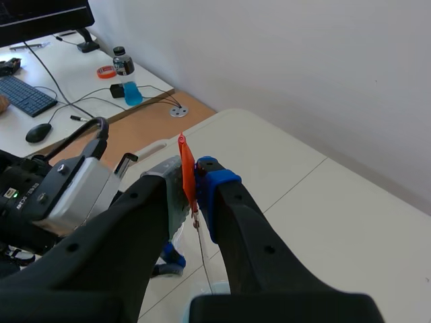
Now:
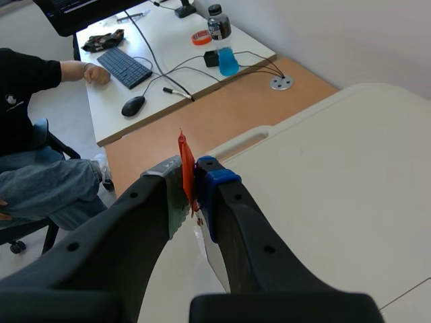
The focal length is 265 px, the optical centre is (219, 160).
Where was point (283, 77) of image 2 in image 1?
[180, 107]
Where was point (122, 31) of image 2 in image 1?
[18, 60]
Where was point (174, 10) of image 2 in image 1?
[77, 45]
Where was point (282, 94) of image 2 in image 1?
[179, 120]
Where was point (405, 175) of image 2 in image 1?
[252, 164]
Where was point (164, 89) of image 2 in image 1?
[72, 116]
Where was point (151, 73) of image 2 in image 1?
[56, 102]
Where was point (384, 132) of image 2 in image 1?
[241, 140]
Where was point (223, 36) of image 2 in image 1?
[127, 72]
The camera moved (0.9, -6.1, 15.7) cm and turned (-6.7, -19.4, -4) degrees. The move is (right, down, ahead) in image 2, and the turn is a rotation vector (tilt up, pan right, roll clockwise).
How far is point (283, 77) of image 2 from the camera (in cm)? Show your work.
In image 1: (180, 107)
Lens distortion: small
Corrected for the turn = (180, 107) rotated by (6.7, 19.4, 4) degrees = (276, 73)
Shift in x = 276 − 283 = -7 px, too small to triangulate
Depth ≈ 86.0 cm
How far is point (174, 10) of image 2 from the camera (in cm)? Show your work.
In image 1: (77, 45)
Lens distortion: small
Corrected for the turn = (77, 45) rotated by (6.7, 19.4, 4) degrees = (182, 15)
Shift in x = 182 − 174 = 8 px, too small to triangulate
Depth ≈ 139.6 cm
